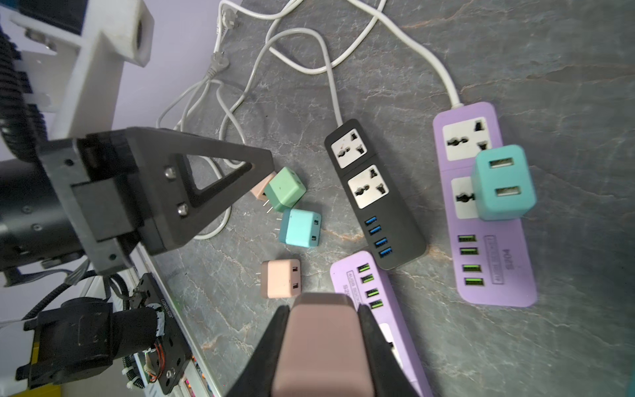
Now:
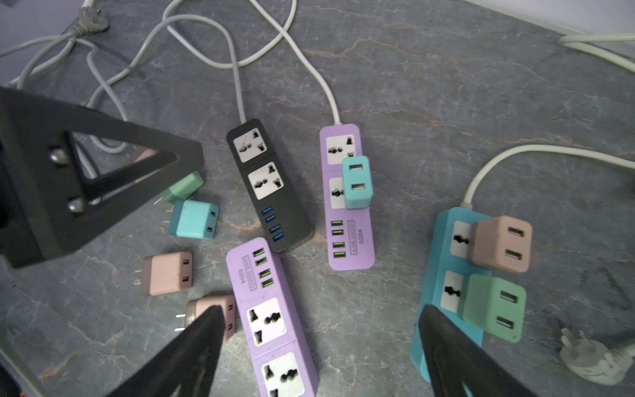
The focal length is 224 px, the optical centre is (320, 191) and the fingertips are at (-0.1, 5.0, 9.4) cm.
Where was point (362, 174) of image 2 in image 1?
[513, 173]
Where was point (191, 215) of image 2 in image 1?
[297, 223]
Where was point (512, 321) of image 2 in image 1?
out of view
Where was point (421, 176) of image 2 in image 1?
[619, 164]
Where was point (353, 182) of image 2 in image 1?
[499, 184]
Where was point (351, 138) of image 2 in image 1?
[482, 122]
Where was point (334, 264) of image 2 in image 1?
[466, 294]
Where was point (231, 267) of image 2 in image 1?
[336, 282]
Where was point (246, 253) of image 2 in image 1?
[350, 268]
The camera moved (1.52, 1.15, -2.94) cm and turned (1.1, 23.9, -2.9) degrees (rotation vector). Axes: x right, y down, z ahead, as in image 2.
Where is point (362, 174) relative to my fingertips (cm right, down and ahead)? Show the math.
Match in image 1: (513, 173)
Lens distortion: small
With the camera's turn undone = (513, 173) rotated by (-1.1, -23.9, 2.9) degrees = (388, 186)
Disparity in x = 388 - 362 = 26 px
Pixels from centre = 388 - 320 = 68 px
Depth = (focal length * move right - pixels from centre * move ahead) / disparity = (224 * 1.52 - 68 * (-2.94)) / 26 = (340.48 - (-199.92)) / 26 = 540.4 / 26 = 20.8 cm
Right of the camera = (x - centre x) * depth / focal length = (362 - 320) * 20.8 / 224 = 3.9 cm
Down from the camera = (y - centre y) * depth / focal length = (174 - 191) * 20.8 / 224 = -1.6 cm
From the fingertips = (right, down, depth) - fingertips = (3.9, -1.6, 20.8) - (-0.1, 5.0, 9.4) = (4.0, -6.6, 11.4) cm
Between the fingers? no
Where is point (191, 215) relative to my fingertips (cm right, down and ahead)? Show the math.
Match in image 1: (297, 223)
Lens distortion: small
With the camera's turn undone = (297, 223) rotated by (-1.1, -23.9, 2.9) degrees = (190, 229)
Disparity in y = 229 - 215 = 14 px
Pixels from centre = 229 - 191 = 38 px
Depth = (focal length * move down - pixels from centre * move ahead) / disparity = (224 * 1.15 - 38 * (-2.94)) / 14 = (257.6 - (-111.72)) / 14 = 369.32 / 14 = 26.4 cm
Right of the camera = (x - centre x) * depth / focal length = (191 - 320) * 26.4 / 224 = -15.2 cm
Down from the camera = (y - centre y) * depth / focal length = (215 - 191) * 26.4 / 224 = 2.8 cm
From the fingertips = (right, down, depth) - fingertips = (-15.2, 2.8, 26.4) - (-0.1, 5.0, 9.4) = (-15.1, -2.2, 17.0) cm
Between the fingers? no
